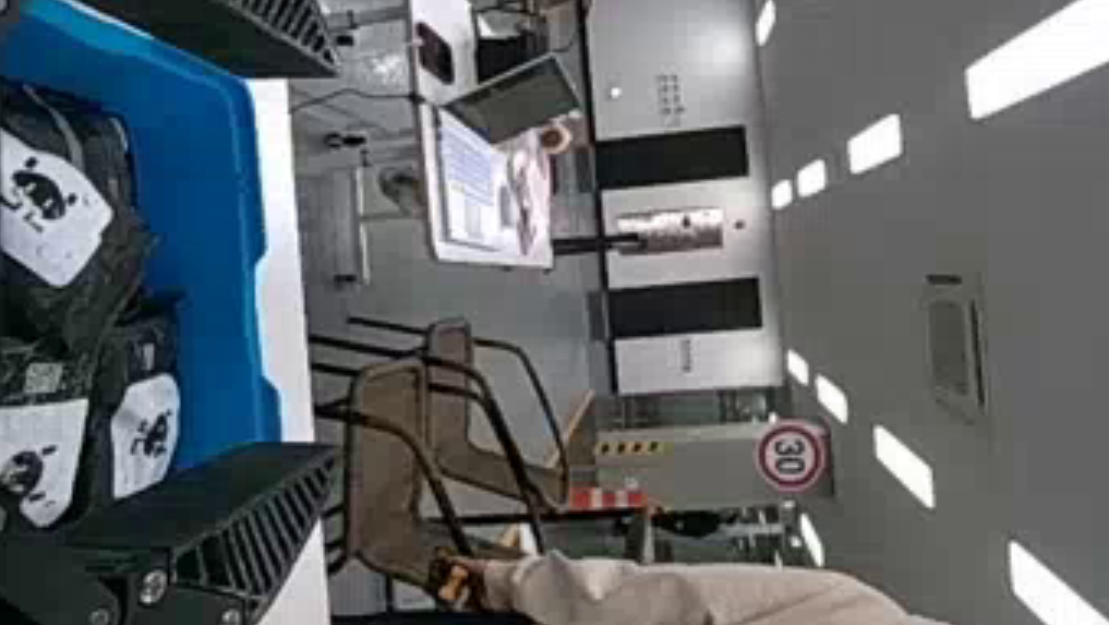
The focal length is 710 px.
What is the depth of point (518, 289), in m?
5.285
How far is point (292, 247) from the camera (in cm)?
65.1
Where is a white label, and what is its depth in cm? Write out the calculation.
Pixel: (145, 417)
Edge pixels: (112, 435), (175, 435)
Apparent size = 175 − 112 = 63 px
True size ≈ 3.7 cm
Depth = focal length × true size ÷ apparent size = 710 × 3.7 ÷ 63 = 41.7 cm
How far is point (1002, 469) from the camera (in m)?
3.662
